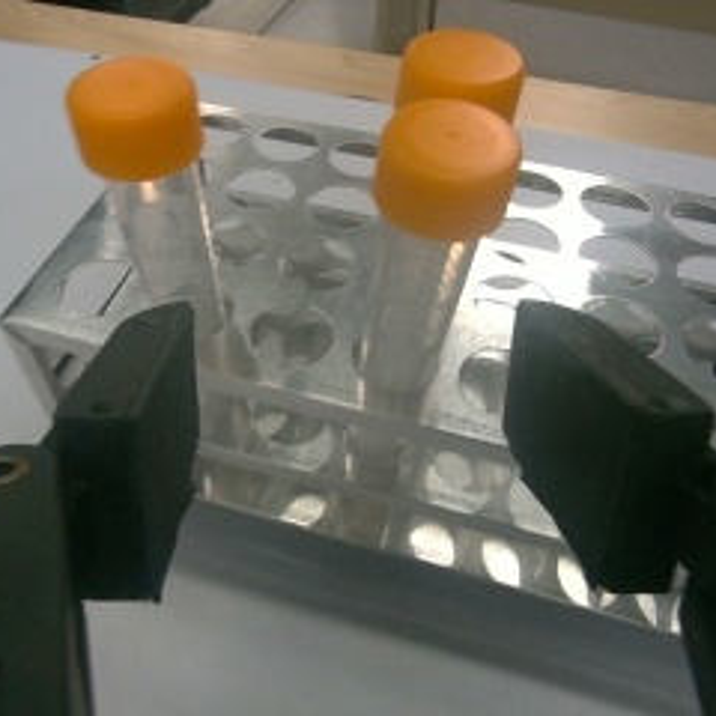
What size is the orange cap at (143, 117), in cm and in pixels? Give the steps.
Physical span ~ 1.9 cm
Endpoints: (75, 131), (195, 107)
Span in pixels = sqrt((195 - 75)**2 + (131 - 107)**2) = 122 px
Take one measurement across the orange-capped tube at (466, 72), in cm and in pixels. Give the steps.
Physical span ~ 2.1 cm
Endpoints: (400, 63), (524, 80)
Span in pixels = sqrt((524 - 400)**2 + (80 - 63)**2) = 125 px
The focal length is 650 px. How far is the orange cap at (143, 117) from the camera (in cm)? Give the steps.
Depth = focal length * physical span / span in pixels = 650 * 1.9 / 122 = 10.1 cm
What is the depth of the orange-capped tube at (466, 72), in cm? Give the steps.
Depth = focal length * physical span / span in pixels = 650 * 2.1 / 125 = 10.9 cm
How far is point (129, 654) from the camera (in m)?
0.17
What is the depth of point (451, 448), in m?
0.13
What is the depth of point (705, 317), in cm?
14.6
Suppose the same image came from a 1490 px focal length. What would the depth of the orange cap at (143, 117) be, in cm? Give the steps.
Depth = focal length * physical span / span in pixels = 1490 * 1.9 / 122 = 23.2 cm
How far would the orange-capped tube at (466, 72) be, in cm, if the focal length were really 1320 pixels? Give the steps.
Depth = focal length * physical span / span in pixels = 1320 * 2.1 / 125 = 22.2 cm
